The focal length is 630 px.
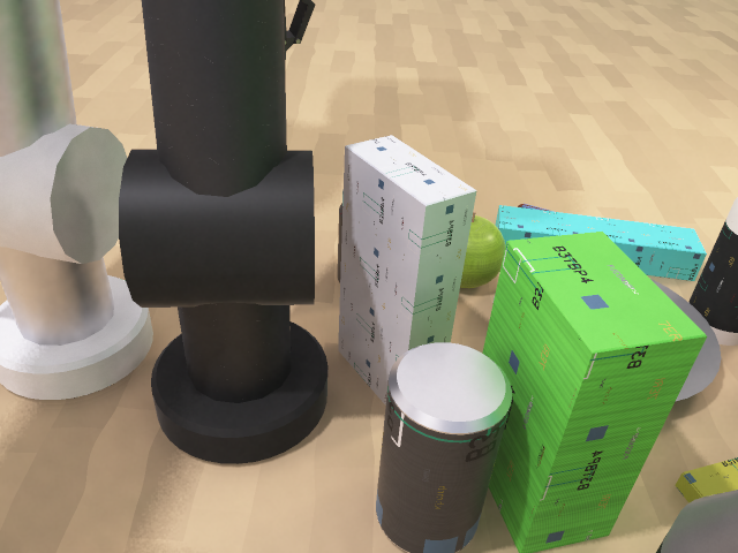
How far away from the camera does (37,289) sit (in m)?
0.434

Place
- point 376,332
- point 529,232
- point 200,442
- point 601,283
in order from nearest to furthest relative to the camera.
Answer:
point 601,283, point 200,442, point 376,332, point 529,232

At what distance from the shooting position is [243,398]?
428 mm

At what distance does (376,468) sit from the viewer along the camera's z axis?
434 mm

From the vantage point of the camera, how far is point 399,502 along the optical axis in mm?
361

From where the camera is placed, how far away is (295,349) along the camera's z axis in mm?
474

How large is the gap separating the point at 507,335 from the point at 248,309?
0.156 meters

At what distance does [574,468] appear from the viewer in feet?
1.124

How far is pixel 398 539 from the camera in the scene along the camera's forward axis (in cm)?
38.0

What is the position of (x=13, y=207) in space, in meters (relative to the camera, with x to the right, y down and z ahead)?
(-0.214, -0.041, 0.381)

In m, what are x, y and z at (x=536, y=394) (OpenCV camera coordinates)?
(0.091, 0.064, 0.344)

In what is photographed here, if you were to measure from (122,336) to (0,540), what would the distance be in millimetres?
153

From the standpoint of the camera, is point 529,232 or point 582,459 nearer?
point 582,459

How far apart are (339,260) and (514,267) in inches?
9.87

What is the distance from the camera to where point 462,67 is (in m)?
1.140

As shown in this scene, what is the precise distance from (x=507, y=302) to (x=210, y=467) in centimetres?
22.8

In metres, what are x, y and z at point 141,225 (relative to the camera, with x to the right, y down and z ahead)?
(-0.122, -0.027, 0.338)

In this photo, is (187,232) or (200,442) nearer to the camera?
(187,232)

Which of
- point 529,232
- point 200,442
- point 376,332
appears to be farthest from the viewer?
point 529,232

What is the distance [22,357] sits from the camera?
1.485 feet

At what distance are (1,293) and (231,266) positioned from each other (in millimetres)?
330

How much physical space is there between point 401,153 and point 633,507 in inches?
11.02
